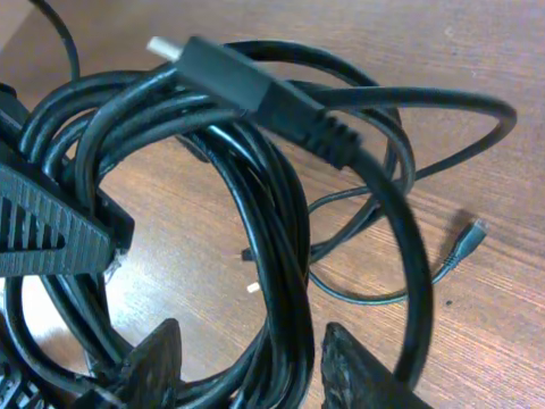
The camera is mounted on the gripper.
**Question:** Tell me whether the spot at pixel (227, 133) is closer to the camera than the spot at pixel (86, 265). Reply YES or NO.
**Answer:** YES

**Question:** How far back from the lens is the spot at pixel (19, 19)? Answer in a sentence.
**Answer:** The photo places the spot at pixel (19, 19) at a depth of 818 mm.

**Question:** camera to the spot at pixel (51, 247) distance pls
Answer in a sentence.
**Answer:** Along the camera's viewing axis, the spot at pixel (51, 247) is 120 mm out.

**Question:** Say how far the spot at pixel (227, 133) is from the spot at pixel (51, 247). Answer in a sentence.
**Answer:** Measured in 3D, the distance from the spot at pixel (227, 133) to the spot at pixel (51, 247) is 77 mm.

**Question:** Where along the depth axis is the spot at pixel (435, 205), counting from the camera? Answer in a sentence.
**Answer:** Looking through the camera, the spot at pixel (435, 205) is about 341 mm away.

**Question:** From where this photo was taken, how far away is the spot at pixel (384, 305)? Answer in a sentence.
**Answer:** Seen from the camera, the spot at pixel (384, 305) lies at a depth of 322 mm.

